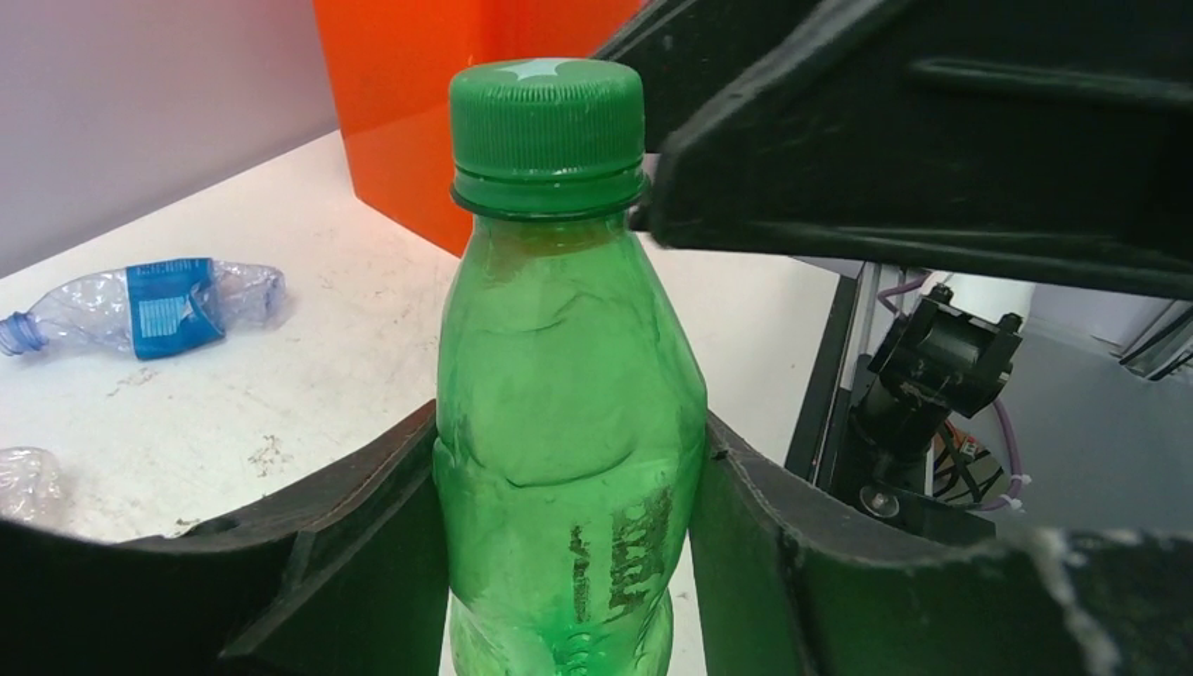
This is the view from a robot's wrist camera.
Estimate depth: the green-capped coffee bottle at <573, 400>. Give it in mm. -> 95 millimetres
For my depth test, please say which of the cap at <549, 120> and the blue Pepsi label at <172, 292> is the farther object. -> the blue Pepsi label
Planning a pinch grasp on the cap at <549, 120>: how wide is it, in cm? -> 2.7 centimetres
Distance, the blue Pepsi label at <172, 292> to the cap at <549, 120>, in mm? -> 563 millimetres
